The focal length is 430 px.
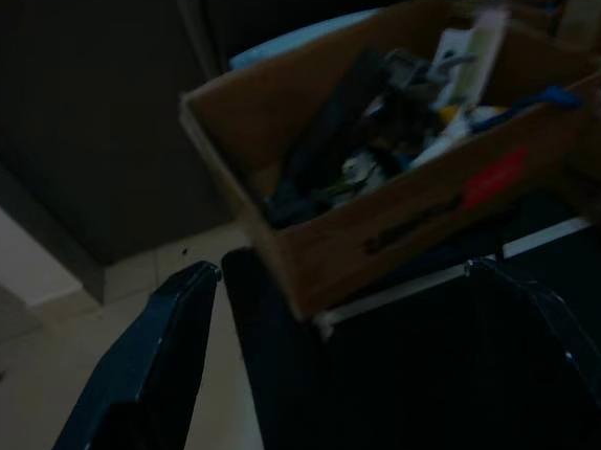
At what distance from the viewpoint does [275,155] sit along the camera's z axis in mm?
720

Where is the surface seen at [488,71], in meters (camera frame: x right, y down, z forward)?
(0.269, -0.220, 0.596)

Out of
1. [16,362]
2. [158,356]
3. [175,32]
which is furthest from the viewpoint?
[16,362]

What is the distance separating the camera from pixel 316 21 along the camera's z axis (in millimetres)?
677

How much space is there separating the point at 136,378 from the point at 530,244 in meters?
1.062

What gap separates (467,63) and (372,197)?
0.339 m

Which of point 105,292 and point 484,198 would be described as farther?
point 105,292

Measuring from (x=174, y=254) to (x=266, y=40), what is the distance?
68.8 centimetres

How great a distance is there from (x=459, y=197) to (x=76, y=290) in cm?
97.8

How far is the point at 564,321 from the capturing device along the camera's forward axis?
76mm

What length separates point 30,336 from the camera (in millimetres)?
1101

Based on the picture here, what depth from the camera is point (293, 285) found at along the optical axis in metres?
0.449

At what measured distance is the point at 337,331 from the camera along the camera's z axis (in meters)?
0.933

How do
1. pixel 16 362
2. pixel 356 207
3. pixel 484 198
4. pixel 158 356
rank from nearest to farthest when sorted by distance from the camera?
pixel 158 356 < pixel 356 207 < pixel 484 198 < pixel 16 362

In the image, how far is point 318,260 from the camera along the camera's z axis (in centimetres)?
43.5

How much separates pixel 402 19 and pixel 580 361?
0.697 m

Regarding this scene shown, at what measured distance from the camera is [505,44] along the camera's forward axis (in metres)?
0.590

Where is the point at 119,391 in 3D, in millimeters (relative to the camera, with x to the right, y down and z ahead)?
(-28, 26, 67)

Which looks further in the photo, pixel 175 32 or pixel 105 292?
pixel 105 292

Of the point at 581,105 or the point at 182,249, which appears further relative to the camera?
the point at 182,249

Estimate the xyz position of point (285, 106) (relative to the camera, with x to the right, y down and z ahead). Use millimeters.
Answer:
(-23, -186, 665)

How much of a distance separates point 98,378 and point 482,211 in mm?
558

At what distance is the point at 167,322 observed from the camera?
0.078m
